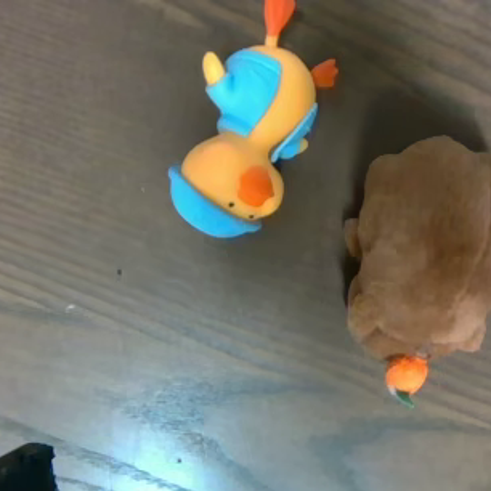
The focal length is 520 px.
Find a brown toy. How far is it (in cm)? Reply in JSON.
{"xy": [438, 230], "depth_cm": 22.5}
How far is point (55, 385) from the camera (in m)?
0.285
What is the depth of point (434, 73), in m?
0.315
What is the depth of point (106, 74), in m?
0.295
